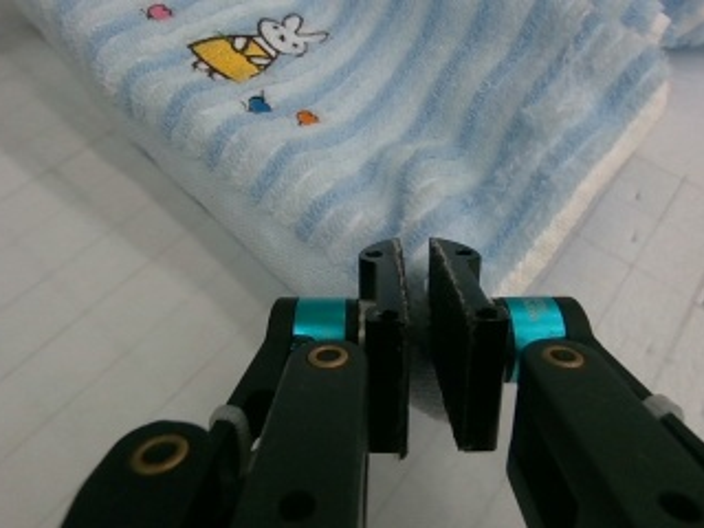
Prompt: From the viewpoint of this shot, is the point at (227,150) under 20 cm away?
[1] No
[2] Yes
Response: 2

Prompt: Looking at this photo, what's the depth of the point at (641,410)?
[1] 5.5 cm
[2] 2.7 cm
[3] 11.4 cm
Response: 1

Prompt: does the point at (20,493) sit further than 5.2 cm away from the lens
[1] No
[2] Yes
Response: 2

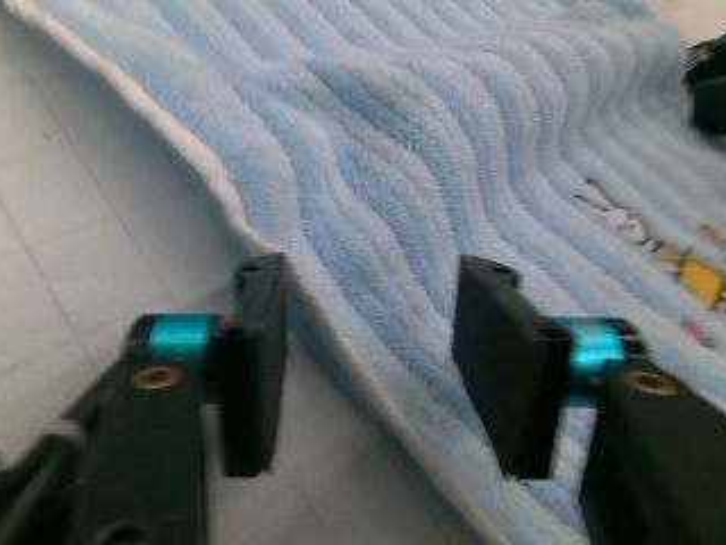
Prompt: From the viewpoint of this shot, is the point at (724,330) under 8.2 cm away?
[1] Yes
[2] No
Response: 2

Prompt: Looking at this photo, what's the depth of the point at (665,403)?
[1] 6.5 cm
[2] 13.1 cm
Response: 1

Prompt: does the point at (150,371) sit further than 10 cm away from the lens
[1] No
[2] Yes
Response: 1

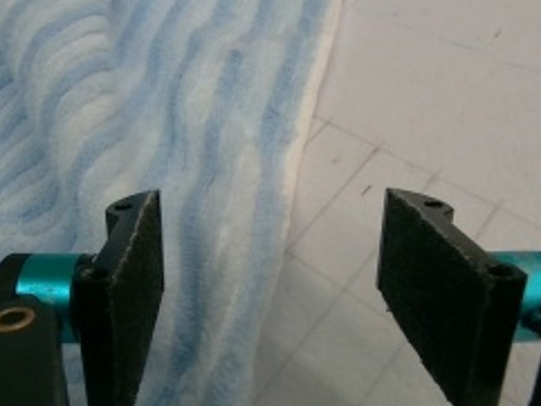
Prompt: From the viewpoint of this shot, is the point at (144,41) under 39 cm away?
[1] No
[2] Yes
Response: 2

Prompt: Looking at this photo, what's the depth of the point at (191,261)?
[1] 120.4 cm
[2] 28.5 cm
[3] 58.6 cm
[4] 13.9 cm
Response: 4

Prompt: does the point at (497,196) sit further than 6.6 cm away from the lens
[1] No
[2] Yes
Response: 2

